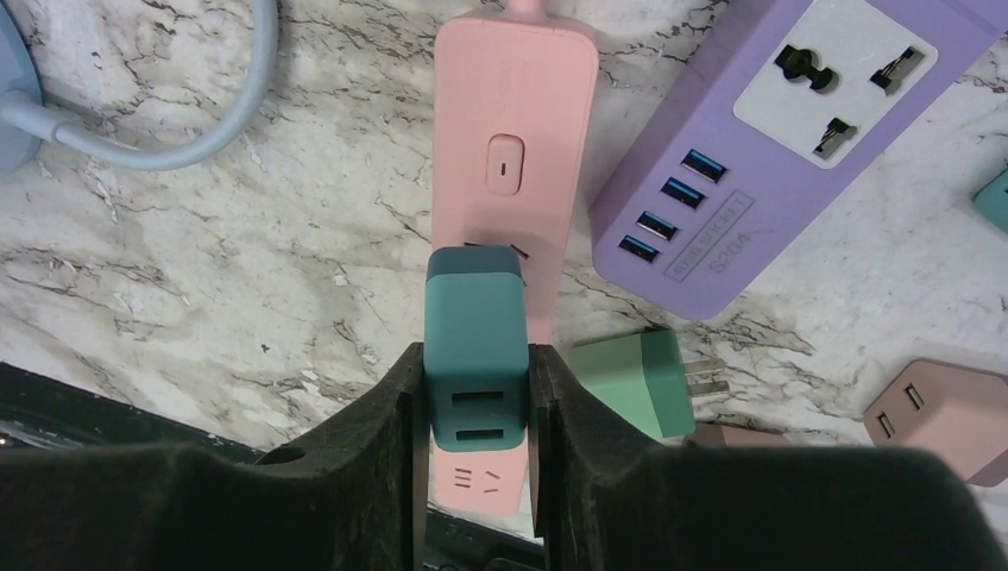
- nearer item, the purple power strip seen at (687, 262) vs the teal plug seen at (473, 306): teal plug
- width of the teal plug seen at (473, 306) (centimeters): 2.5
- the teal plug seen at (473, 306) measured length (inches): 2.2
